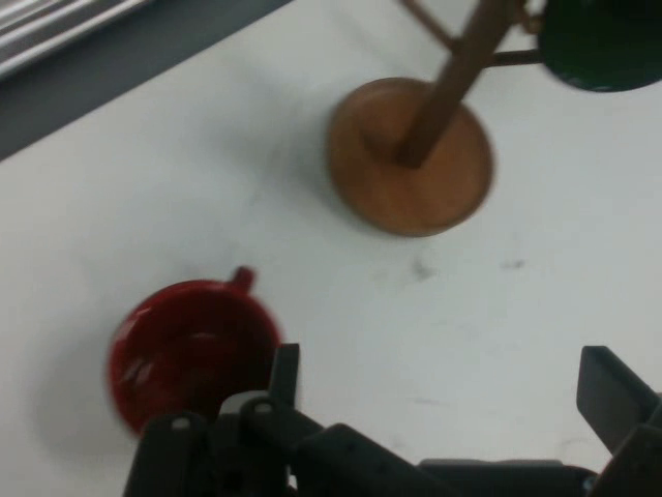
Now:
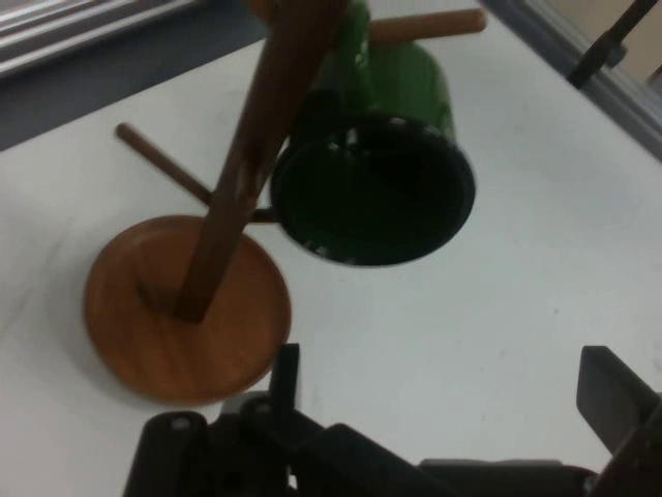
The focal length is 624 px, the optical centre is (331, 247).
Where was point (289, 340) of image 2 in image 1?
[491, 187]
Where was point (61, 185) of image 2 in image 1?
[294, 53]
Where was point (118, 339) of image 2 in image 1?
[353, 179]
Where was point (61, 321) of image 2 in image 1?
[308, 164]
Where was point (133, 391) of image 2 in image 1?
[368, 222]
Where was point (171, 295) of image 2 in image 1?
[391, 146]
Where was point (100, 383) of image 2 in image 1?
[342, 214]
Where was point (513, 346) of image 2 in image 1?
out of view
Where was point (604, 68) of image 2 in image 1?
out of view
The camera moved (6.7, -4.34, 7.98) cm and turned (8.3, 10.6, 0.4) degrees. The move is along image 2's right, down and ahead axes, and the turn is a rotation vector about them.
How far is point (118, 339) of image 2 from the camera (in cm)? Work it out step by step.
Same point in image 1: (353, 179)
Lens distortion: small
With the camera's turn undone = (353, 179) rotated by (-8.3, -10.6, -0.4) degrees = (237, 270)
Shift in x = 237 - 118 = 119 px
Pixels from centre = 237 - 331 = -94 px
Depth = (focal length * move right - pixels from centre * move ahead) / shift = (624 * 6.7 - (-94) * 7.98) / 119 = (4180.8 - (-750.12)) / 119 = 4930.92 / 119 = 41.4 cm
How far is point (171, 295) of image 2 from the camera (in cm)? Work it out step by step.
Same point in image 1: (391, 146)
Lens distortion: small
With the camera's turn undone = (391, 146) rotated by (-8.3, -10.6, -0.4) degrees = (275, 238)
Shift in x = 275 - 171 = 104 px
Pixels from centre = 275 - 331 = -56 px
Depth = (focal length * move right - pixels from centre * move ahead) / shift = (624 * 6.7 - (-56) * 7.98) / 104 = (4180.8 - (-446.88)) / 104 = 4627.68 / 104 = 44.5 cm
